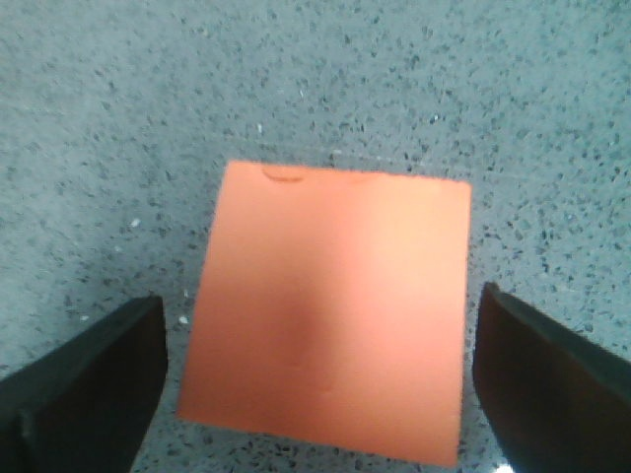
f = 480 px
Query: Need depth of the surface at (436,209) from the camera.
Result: Approximately 11.2 centimeters.
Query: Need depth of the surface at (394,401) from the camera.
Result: Approximately 10.0 centimeters.
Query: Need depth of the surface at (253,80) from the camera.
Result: Approximately 19.5 centimeters.
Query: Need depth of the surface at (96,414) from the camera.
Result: Approximately 7.7 centimeters.
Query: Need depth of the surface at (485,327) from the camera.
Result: Approximately 10.4 centimeters.
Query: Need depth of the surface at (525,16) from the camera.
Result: Approximately 19.0 centimeters.
